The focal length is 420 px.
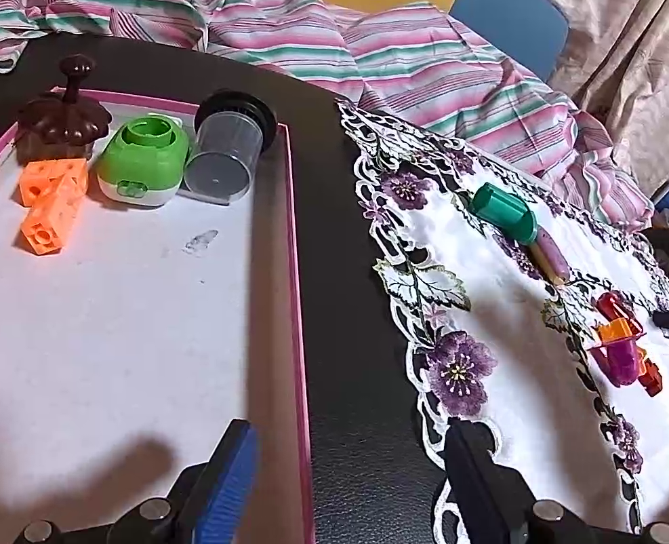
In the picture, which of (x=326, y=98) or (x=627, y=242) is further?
(x=627, y=242)

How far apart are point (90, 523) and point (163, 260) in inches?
5.33

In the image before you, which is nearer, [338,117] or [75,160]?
[75,160]

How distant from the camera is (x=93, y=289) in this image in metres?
0.178

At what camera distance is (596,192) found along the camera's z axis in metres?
0.698

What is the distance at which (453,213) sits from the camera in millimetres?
374

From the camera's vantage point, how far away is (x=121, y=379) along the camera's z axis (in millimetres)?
156

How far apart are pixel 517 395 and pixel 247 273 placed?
0.614 ft

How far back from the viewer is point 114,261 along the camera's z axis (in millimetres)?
195

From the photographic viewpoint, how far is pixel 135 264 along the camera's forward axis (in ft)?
0.653

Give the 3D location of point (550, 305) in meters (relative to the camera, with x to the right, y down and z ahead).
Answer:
(0.201, 0.027, 0.350)

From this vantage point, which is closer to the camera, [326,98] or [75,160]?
[75,160]

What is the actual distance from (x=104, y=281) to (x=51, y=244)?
37 mm

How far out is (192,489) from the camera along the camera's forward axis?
0.079m

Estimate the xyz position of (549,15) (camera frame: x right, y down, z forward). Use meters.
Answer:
(0.601, -0.765, 0.920)

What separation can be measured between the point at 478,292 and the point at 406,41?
617mm

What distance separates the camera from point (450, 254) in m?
0.325

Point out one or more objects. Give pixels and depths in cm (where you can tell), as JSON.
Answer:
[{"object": "lace-edged white cloth", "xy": [529, 420]}, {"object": "striped cloth", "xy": [291, 27], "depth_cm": 59.6}, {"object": "black tabletop", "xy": [359, 454], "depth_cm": 17.7}]
